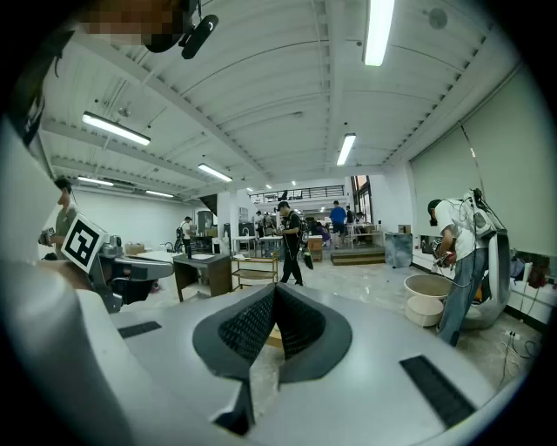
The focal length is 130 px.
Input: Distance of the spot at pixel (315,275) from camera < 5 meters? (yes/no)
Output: Yes
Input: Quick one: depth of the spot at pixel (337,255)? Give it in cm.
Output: 339.7 centimeters
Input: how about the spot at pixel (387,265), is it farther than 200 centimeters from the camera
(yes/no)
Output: Yes
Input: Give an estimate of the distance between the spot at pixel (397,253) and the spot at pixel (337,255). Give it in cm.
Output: 152.8 centimeters
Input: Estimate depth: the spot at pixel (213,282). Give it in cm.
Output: 145.6 centimeters
